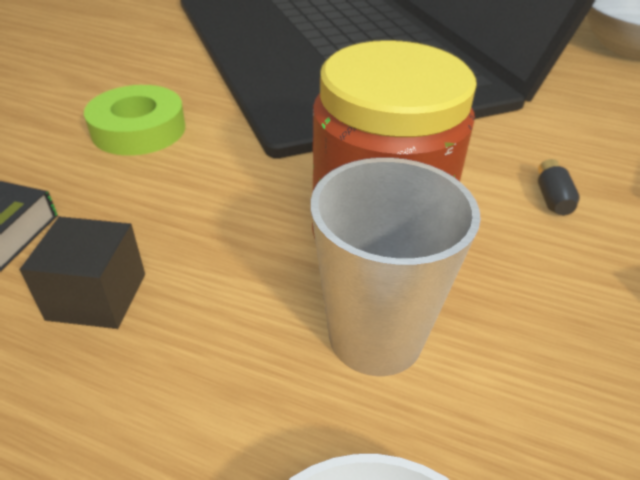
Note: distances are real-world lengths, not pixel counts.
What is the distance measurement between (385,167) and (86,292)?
0.483 feet

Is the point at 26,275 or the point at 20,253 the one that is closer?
the point at 26,275

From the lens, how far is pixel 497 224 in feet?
1.10

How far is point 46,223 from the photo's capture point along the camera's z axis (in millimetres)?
325

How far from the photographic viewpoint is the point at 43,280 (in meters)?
0.25

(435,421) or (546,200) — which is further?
(546,200)

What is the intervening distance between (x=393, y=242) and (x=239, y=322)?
0.09 m

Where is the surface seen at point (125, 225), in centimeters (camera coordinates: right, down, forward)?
(-9.5, -0.7, 27.0)

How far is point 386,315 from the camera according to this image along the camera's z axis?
0.704 feet

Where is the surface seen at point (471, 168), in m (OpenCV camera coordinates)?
(0.104, -0.049, 0.378)

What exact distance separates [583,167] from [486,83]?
0.361 ft

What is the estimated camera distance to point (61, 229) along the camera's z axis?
266 mm

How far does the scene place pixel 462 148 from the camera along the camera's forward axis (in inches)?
10.09

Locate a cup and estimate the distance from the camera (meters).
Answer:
[390,223], 0.254 meters

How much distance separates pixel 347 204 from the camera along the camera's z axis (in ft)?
0.79

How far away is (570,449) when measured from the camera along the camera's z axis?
22.9cm

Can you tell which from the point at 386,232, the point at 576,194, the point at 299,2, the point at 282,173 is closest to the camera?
the point at 386,232

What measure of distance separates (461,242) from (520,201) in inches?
6.81
